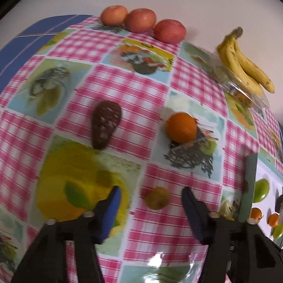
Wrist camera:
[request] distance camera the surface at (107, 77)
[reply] Along the camera's viewing axis, the surface at (107, 77) is 17.9cm out.
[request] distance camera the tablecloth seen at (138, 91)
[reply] Along the camera's viewing axis, the tablecloth seen at (138, 91) is 18.3cm out.
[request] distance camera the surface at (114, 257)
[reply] Along the camera's viewing axis, the surface at (114, 257) is 10.5cm out.
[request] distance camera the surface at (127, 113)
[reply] Along the camera's viewing axis, the surface at (127, 113) is 16.9cm out.
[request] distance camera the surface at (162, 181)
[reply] Along the camera's viewing axis, the surface at (162, 181) is 15.1cm out.
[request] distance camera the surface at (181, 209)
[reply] Along the camera's viewing axis, the surface at (181, 209) is 14.5cm out.
